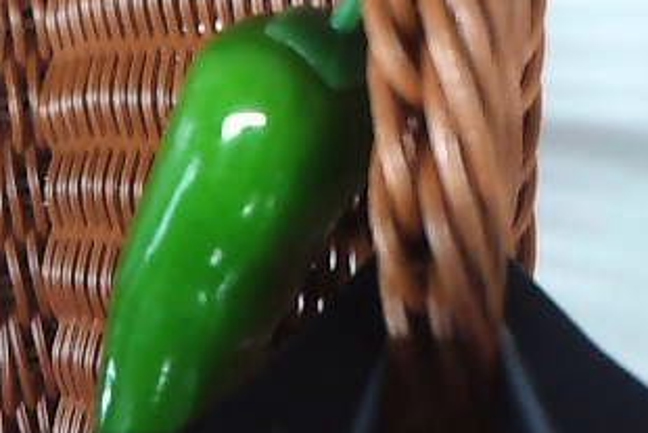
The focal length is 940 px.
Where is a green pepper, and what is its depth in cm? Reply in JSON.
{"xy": [224, 220], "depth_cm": 14.1}
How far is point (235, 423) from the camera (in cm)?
8.2
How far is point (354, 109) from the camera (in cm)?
14.2
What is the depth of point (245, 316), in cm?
14.6
